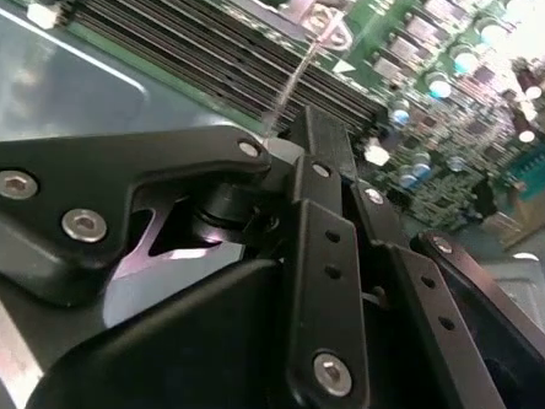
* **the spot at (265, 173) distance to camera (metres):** 0.116
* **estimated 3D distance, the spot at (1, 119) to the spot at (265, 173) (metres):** 0.114
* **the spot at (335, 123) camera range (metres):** 0.159
